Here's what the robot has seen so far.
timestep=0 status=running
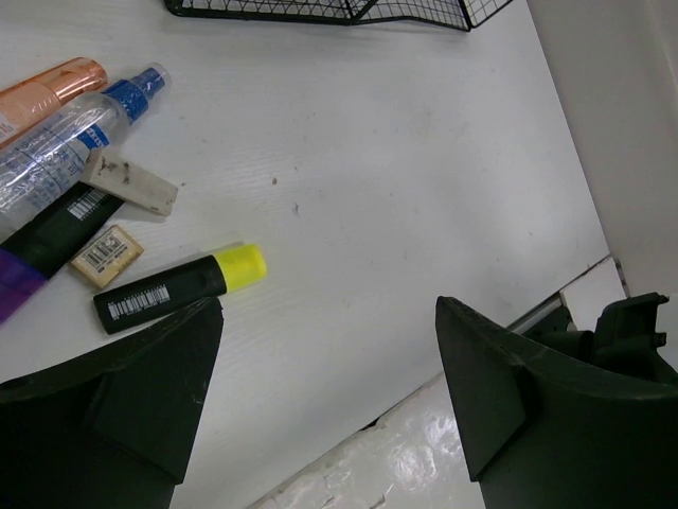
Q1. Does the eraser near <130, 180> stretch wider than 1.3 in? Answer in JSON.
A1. {"result": false}

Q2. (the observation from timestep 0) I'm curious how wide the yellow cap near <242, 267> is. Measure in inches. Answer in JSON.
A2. {"result_in": 1.2}

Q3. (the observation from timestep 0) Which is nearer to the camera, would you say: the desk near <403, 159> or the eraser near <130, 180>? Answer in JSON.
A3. {"result": "eraser"}

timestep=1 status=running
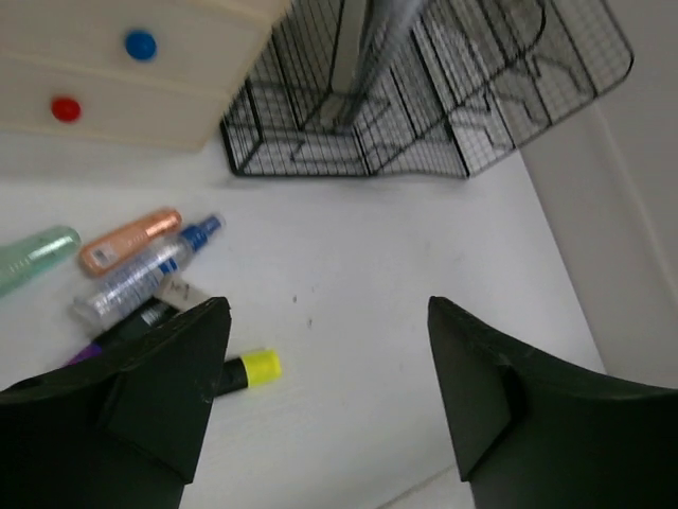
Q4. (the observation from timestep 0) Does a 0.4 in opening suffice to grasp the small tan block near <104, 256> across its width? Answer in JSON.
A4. {"result": false}

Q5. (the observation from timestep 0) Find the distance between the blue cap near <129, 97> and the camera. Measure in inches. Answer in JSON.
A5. {"result_in": 9.7}

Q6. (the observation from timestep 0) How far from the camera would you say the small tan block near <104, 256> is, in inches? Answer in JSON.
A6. {"result_in": 9.1}

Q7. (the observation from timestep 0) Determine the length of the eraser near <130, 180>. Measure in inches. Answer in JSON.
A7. {"result_in": 2.1}

